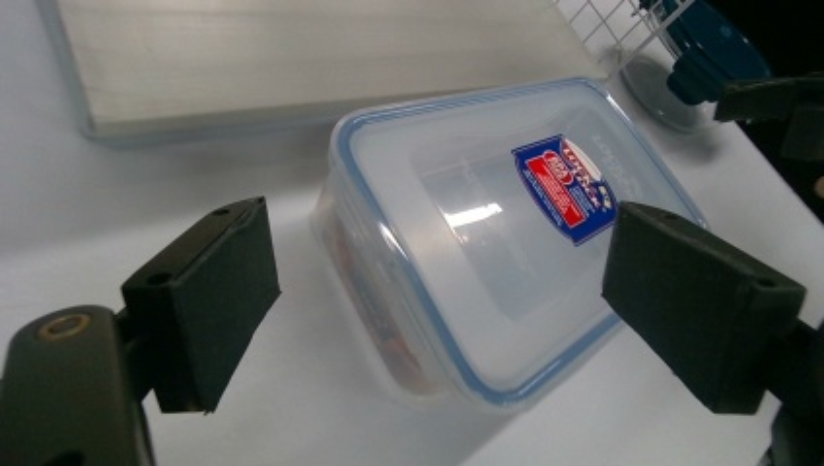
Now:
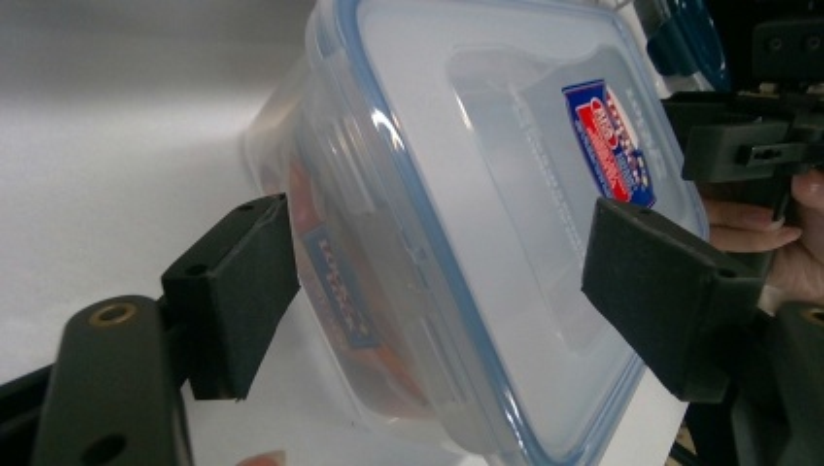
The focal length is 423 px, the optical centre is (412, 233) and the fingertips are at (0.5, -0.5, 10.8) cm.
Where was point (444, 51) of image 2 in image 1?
[409, 149]
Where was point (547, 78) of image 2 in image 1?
[498, 146]
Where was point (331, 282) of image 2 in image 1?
[364, 298]
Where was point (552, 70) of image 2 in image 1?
[505, 139]
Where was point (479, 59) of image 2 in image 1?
[437, 147]
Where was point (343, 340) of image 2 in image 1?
[377, 337]
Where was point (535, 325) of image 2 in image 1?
[474, 301]
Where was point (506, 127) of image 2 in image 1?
[456, 185]
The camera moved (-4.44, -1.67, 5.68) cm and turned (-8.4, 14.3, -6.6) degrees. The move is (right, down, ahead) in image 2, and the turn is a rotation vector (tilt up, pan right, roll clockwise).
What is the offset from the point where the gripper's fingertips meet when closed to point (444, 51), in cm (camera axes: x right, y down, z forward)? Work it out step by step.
Same point in image 1: (409, 149)
Lens distortion: small
Without the rotation = (409, 149) rotated by (8.4, -14.3, 6.6) degrees = (313, 72)
Parallax in x = 313 - 444 = -131 px
Pixels from centre = 313 - 412 = -99 px
Depth = (focal length * move right - pixels from centre * move ahead) / parallax = (423 * (-4.44) - (-99) * 5.68) / (-131) = (-1878.12 - (-562.32)) / (-131) = -1315.8 / (-131) = 10.0 cm
Right of the camera = (x - centre x) * depth / focal length = (444 - 412) * 10.0 / 423 = 0.8 cm
Down from the camera = (y - centre y) * depth / focal length = (51 - 233) * 10.0 / 423 = -4.3 cm
From the fingertips = (right, down, depth) - fingertips = (0.8, -4.3, 10.0) - (0.5, -0.5, 10.8) = (0.3, -3.8, -0.8) cm
Would the fingertips close on that exact spot? no
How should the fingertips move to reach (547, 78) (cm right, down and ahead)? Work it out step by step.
Same point in image 1: (498, 146)
Lens distortion: small
Without the rotation = (498, 146) rotated by (8.4, -14.3, 6.6) degrees = (406, 86)
Parallax in x = 406 - 547 = -141 px
Pixels from centre = 406 - 412 = -6 px
Depth = (focal length * move right - pixels from centre * move ahead) / parallax = (423 * (-4.44) - (-6) * 5.68) / (-141) = (-1878.12 - (-34.08)) / (-141) = -1844.04 / (-141) = 13.1 cm
Right of the camera = (x - centre x) * depth / focal length = (547 - 412) * 13.1 / 423 = 4.2 cm
Down from the camera = (y - centre y) * depth / focal length = (78 - 233) * 13.1 / 423 = -4.8 cm
From the fingertips = (right, down, depth) - fingertips = (4.2, -4.8, 13.1) - (0.5, -0.5, 10.8) = (3.7, -4.3, 2.3) cm
Would the fingertips close on that exact spot? no
